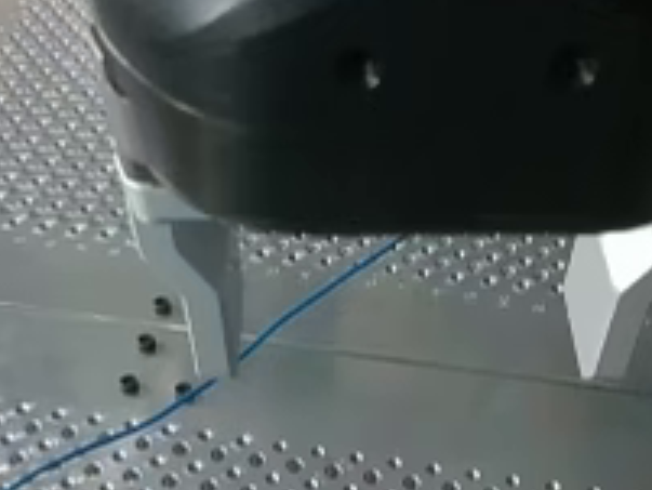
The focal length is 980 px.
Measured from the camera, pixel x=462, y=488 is 48.3 cm away.
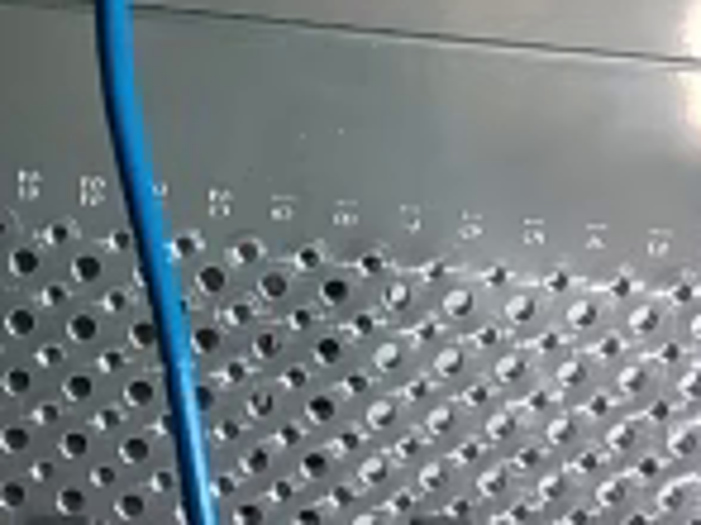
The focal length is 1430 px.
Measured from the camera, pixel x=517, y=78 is 45.0 cm away.
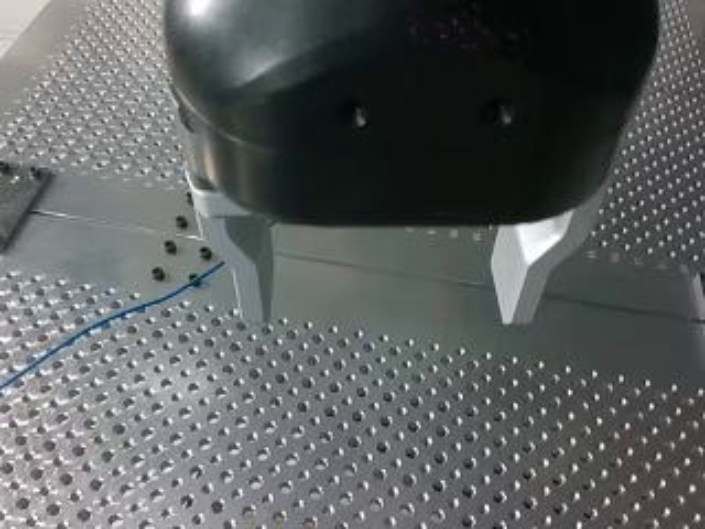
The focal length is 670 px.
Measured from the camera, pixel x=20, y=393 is 46.2 cm away.
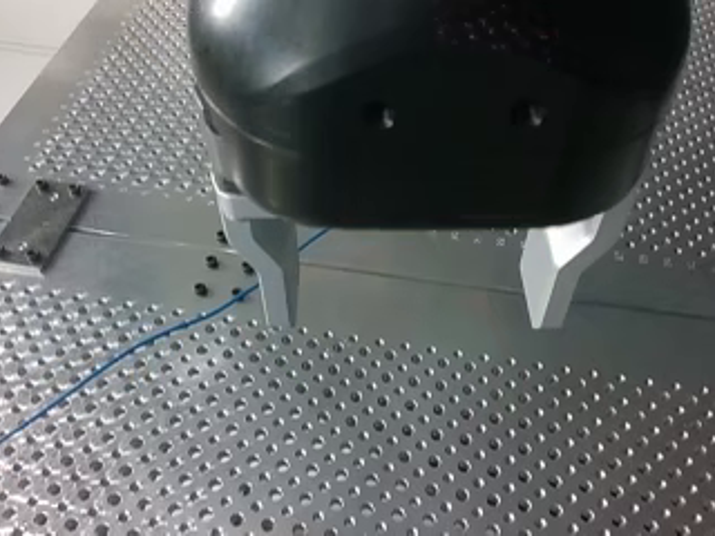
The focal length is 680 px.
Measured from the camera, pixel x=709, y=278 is 56.7 cm away.
